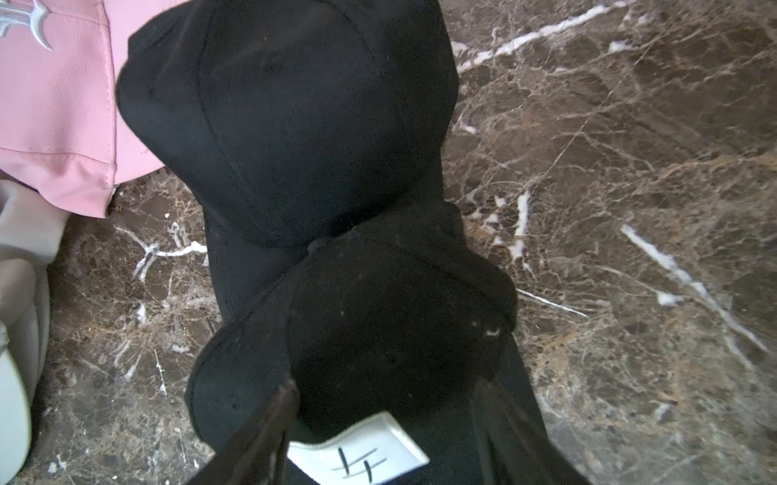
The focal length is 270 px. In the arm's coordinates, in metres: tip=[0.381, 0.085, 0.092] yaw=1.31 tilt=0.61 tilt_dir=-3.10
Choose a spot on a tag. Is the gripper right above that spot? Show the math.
Tag: at (357, 454)
Going straight down, the gripper lands at: (414, 341)
Offset right in the image ≈ -0.013 m
Offset up in the image ≈ -0.023 m
Image right, in the arm's axes = (cos(yaw), sin(yaw)) = (cos(1.31), sin(1.31)) = (0.258, 0.966)
Image up, in the arm's axes = (-sin(yaw), cos(yaw)) = (-0.966, 0.258)
Move = offset right × image right + offset up × image up = -0.013 × (0.258, 0.966) + (-0.023) × (-0.966, 0.258) = (0.019, -0.018) m
Goal = tip + move = (0.381, 0.085) + (0.019, -0.018) = (0.400, 0.067) m
Distance to move = √(0.019² + (-0.018)²) = 0.026 m
Lined up (within 0.02 m)? 0.026 ≥ 0.02, so no
